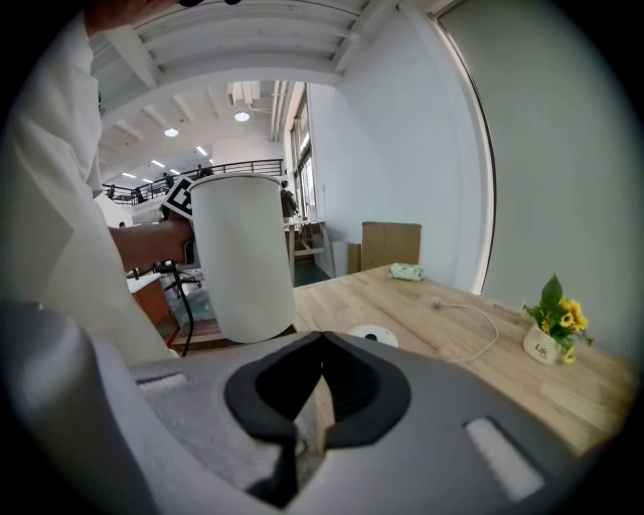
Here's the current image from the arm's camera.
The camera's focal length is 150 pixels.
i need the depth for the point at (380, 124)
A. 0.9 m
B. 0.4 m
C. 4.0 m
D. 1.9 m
A.

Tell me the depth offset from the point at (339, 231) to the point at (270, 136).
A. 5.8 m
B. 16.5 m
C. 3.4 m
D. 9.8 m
C.

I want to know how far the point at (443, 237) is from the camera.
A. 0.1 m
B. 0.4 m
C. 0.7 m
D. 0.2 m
C.

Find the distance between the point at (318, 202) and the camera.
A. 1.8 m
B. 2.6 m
B.

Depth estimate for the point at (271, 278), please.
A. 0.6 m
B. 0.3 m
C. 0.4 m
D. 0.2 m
D.

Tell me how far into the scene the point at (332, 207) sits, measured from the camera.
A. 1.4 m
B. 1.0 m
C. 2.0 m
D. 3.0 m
C.

